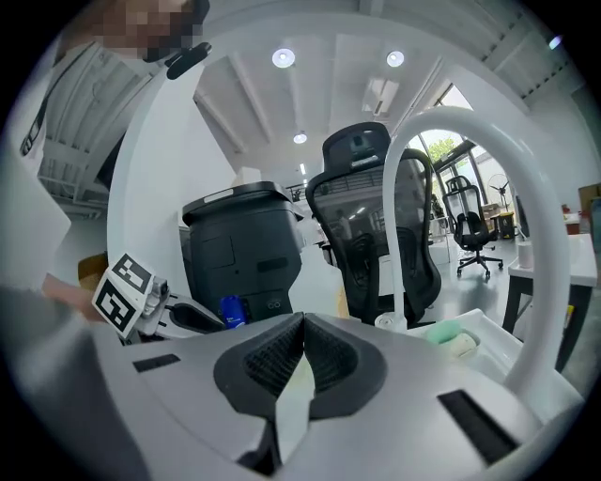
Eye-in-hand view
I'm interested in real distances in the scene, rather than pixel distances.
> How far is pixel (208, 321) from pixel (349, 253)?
567 millimeters
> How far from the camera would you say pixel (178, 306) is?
180 millimeters
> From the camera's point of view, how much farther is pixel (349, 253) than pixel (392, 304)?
133 millimeters
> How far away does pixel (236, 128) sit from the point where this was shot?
4377 millimeters
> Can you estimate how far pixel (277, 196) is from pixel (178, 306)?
503 millimeters
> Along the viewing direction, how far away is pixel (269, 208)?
566 millimeters
